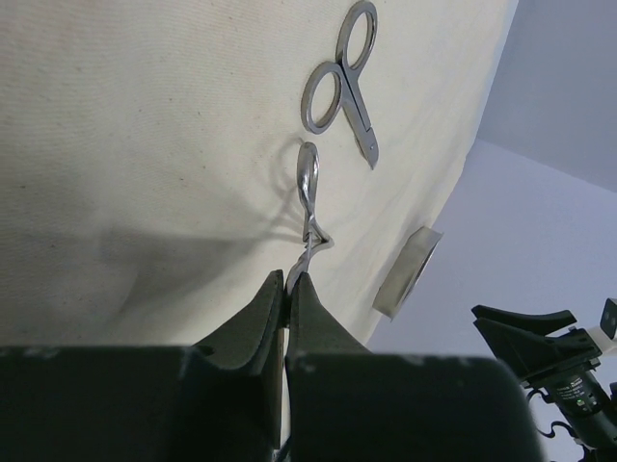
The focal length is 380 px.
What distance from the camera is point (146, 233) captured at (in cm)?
10.0

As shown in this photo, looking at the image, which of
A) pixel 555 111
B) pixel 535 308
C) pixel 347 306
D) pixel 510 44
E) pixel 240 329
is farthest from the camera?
pixel 535 308

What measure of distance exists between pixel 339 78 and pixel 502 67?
64.5 cm

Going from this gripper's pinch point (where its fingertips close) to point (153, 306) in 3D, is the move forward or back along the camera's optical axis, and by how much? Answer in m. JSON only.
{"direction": "back", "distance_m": 0.031}

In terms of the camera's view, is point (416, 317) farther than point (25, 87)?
Yes

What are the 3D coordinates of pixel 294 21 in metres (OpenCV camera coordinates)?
(-0.004, -0.063, 0.110)

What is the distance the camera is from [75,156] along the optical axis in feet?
0.239

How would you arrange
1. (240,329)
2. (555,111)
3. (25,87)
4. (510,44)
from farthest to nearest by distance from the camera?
(555,111)
(510,44)
(240,329)
(25,87)

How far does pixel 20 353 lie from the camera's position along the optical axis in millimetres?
33

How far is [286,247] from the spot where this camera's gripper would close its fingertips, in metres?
0.044

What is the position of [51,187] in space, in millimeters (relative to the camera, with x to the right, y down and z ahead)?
(-49, -9, 72)

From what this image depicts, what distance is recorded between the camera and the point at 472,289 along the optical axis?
965 mm

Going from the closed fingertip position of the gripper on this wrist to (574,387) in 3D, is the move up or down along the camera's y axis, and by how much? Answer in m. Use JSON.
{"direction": "down", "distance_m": 0.164}

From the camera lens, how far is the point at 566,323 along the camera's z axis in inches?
19.40

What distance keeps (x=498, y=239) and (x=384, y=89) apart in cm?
88.2

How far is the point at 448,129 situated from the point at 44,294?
452 mm

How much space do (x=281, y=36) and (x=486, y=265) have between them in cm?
97.9

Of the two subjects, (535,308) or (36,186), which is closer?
(36,186)

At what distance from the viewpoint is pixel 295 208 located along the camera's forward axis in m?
0.177

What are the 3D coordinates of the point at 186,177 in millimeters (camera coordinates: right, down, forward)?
(-33, -16, 103)

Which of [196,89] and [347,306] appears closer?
[196,89]

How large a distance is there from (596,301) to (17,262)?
1.100 meters

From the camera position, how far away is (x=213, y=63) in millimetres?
91

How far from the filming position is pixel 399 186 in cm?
36.0

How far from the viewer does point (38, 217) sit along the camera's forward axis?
72 millimetres

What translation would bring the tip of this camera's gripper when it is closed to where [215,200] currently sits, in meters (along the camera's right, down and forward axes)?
(-0.024, -0.028, -0.030)
